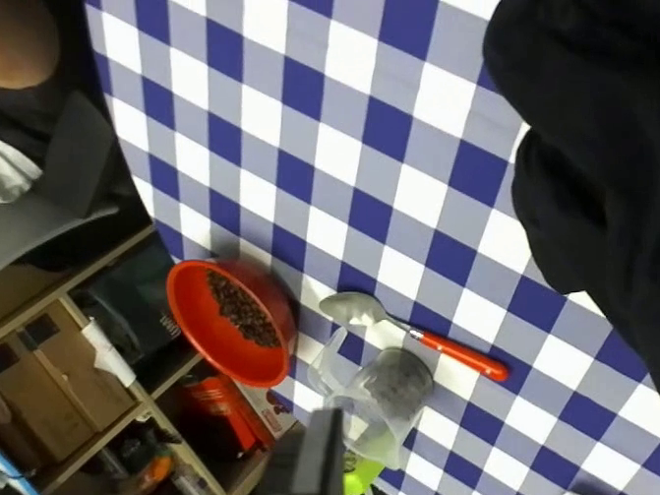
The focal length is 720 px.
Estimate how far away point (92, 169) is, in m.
0.945
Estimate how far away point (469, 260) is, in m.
0.593
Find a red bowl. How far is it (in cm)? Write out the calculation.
Location: (255, 364)
Edge pixels: (195, 260), (282, 379)
Apparent span = √((282 - 195)² + (379 - 260)²) = 147 px
Actual span ≈ 15.5 cm
Depth = focal length × actual span / apparent span = 720 × 15.5 / 147 = 75.9 cm
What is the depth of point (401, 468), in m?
0.848
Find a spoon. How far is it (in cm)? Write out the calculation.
Location: (350, 308)
Edge pixels: (324, 298), (503, 364)
Apparent span = √((503 - 324)² + (364 - 298)²) = 191 px
Actual span ≈ 18.4 cm
Depth = focal length × actual span / apparent span = 720 × 18.4 / 191 = 69.4 cm
